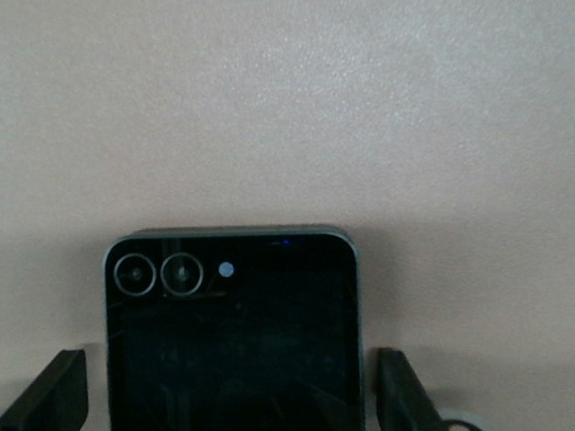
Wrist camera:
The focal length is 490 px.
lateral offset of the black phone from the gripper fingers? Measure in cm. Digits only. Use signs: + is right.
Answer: 0.3
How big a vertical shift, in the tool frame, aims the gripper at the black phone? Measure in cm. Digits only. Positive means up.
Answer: 1.9
